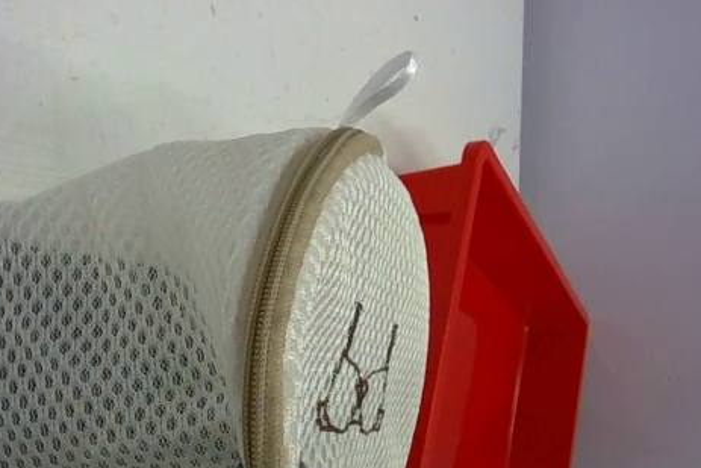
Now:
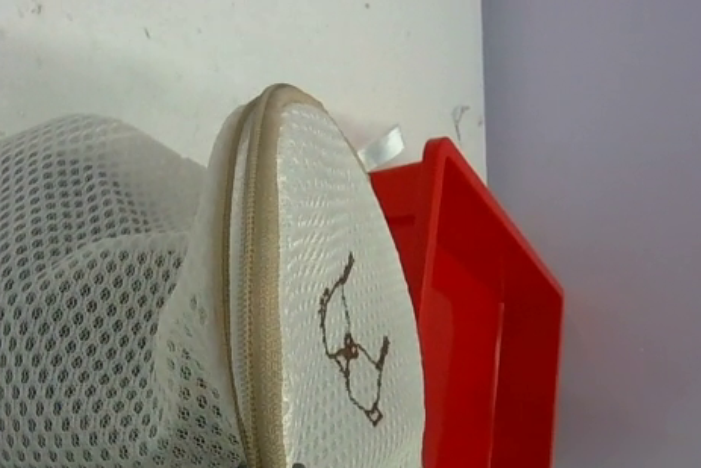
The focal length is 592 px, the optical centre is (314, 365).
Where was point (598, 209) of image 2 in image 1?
[628, 239]
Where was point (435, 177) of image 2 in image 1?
[472, 182]
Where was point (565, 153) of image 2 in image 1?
[598, 183]
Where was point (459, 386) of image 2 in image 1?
[479, 403]
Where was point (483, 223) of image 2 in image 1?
[515, 236]
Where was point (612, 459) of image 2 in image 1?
out of view
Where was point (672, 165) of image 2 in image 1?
out of view
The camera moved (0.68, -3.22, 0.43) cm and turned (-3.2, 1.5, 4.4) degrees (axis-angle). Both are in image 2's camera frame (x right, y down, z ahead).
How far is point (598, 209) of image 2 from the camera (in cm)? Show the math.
In image 1: (628, 239)
Lens distortion: small
Corrected for the turn = (628, 239) rotated by (3.2, -1.5, -4.4) degrees = (601, 183)
Parallax in y = 183 - 209 = -26 px
Pixels from centre = 183 - 365 = -182 px
Depth = (focal length * move down - pixels from centre * move ahead) / parallax = (592 * (-3.22) - (-182) * 0.43) / (-26) = (-1906.24 - (-78.26)) / (-26) = -1827.98 / (-26) = 70.3 cm
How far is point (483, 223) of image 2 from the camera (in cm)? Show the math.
In image 1: (515, 236)
Lens distortion: small
Corrected for the turn = (515, 236) rotated by (3.2, -1.5, -4.4) degrees = (489, 188)
Parallax in y = 188 - 223 = -35 px
Pixels from centre = 188 - 365 = -177 px
Depth = (focal length * move down - pixels from centre * move ahead) / parallax = (592 * (-3.22) - (-177) * 0.43) / (-35) = (-1906.24 - (-76.11)) / (-35) = -1830.13 / (-35) = 52.3 cm
